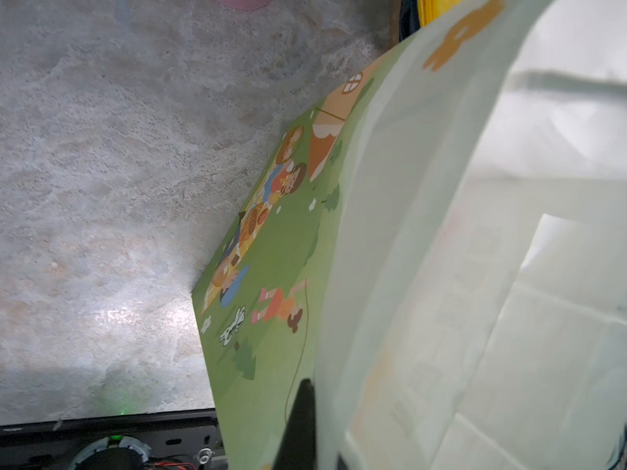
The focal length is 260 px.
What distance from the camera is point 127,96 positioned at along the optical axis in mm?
235

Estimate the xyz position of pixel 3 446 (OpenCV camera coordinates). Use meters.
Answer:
(-0.274, 0.174, 0.223)

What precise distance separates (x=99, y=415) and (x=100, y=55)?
0.32m

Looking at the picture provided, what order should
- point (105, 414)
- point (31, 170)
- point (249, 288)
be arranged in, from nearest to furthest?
point (249, 288)
point (31, 170)
point (105, 414)

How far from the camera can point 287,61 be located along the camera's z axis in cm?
28.8

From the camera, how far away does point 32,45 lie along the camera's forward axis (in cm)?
20.6

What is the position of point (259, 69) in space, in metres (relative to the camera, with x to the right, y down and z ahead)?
(-0.056, -0.161, 0.277)

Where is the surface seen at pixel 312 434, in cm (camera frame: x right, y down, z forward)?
(0.0, 4.8, 6.7)

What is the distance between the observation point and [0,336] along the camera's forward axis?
219mm

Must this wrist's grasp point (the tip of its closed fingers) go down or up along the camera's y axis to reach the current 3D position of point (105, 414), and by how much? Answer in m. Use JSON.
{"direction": "down", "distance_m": 0.117}

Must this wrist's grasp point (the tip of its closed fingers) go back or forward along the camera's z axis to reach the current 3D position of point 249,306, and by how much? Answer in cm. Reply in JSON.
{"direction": "forward", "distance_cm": 4.9}

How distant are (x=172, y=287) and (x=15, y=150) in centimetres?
15.9

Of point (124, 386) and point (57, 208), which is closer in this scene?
point (57, 208)

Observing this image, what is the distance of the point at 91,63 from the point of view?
0.728 feet

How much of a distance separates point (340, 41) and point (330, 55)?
19mm

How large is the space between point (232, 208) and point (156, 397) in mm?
208

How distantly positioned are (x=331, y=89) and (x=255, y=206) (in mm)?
172

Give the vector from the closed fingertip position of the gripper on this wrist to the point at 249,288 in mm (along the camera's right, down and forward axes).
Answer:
(-35, -24, 61)

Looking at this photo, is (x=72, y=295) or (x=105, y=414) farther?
(x=105, y=414)

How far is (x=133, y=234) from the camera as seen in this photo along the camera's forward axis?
250 mm

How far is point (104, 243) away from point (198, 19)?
0.702 feet

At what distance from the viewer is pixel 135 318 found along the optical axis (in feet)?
0.85

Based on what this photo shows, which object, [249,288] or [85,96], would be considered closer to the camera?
[249,288]

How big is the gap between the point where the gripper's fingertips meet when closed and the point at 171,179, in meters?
0.24

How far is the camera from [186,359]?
11.25 inches

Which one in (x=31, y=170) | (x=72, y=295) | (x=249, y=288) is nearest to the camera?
(x=249, y=288)

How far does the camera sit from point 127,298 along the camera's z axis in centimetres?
25.5
